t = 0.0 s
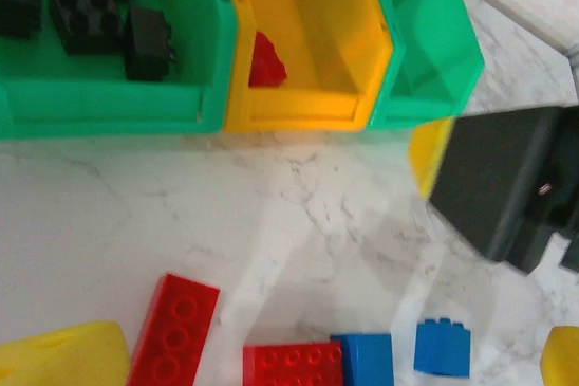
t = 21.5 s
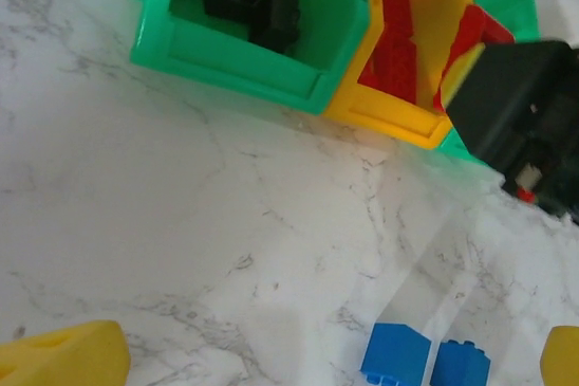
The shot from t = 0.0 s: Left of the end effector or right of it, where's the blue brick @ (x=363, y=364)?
Right
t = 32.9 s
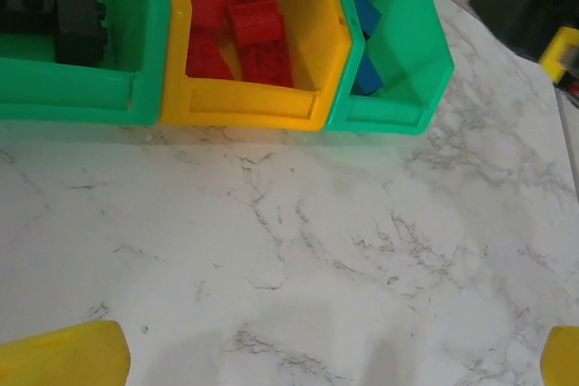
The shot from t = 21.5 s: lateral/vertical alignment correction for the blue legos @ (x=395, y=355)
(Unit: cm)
4.2 cm to the right and 15.2 cm down
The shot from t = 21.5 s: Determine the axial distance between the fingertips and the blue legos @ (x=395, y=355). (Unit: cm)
13.3 cm
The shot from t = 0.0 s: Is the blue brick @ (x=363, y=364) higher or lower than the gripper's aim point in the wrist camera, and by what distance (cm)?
14.7 cm down
